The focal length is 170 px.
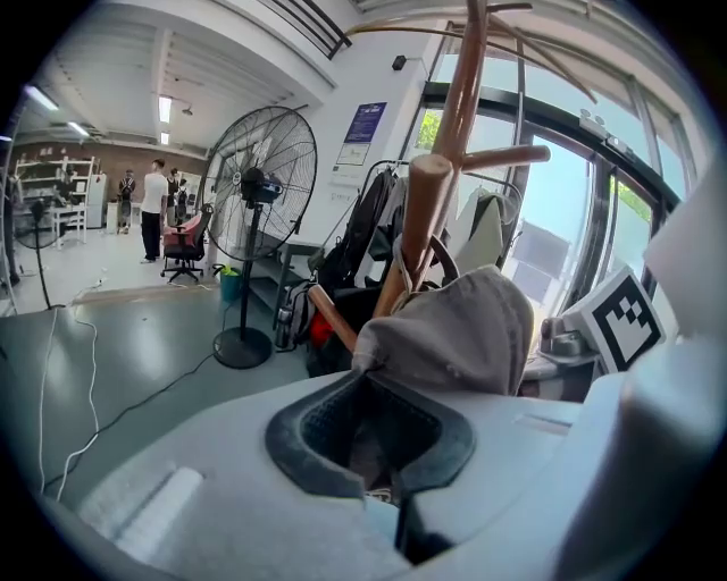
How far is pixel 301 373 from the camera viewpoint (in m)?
1.005

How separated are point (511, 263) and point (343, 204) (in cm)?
138.5

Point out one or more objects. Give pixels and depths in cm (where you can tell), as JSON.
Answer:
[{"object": "big standing fan", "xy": [259, 187], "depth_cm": 66.1}, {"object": "grey cap", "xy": [454, 336]}]

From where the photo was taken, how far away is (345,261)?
954 millimetres

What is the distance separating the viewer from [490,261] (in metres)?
0.607

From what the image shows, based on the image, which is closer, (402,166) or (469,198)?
(469,198)

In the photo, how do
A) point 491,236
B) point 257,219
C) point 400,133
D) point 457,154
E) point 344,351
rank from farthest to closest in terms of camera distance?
point 400,133
point 344,351
point 257,219
point 491,236
point 457,154

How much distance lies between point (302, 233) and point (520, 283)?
1.901 meters

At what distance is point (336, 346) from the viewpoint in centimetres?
100.5

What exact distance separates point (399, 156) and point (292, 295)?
1466 mm

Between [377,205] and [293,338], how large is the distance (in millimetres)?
1093

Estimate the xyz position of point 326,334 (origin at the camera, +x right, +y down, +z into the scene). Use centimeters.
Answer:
(-25.1, 30.0, 114.7)

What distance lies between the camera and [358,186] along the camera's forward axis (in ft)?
3.949

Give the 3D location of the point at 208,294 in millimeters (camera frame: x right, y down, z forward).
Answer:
(-1613, 37, 1433)

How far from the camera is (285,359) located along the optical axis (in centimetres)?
106.7

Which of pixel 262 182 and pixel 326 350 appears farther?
pixel 326 350

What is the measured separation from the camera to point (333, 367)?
0.987m

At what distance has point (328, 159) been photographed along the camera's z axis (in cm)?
131.4
